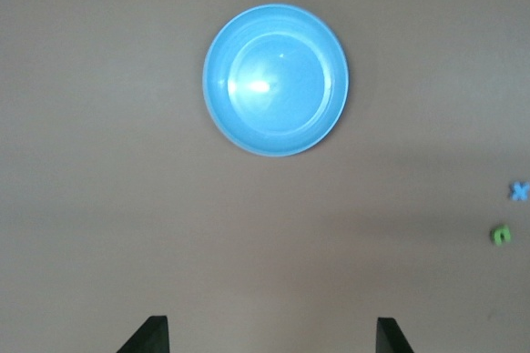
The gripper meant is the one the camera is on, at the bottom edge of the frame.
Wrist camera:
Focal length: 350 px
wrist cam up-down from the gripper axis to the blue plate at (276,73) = 9 inches up
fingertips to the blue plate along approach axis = 14 inches
